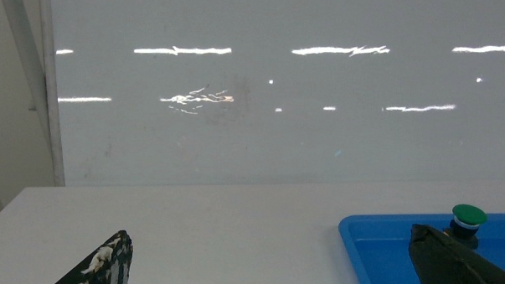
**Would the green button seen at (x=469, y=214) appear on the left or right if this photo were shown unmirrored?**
right

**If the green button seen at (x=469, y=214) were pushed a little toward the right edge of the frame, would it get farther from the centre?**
yes

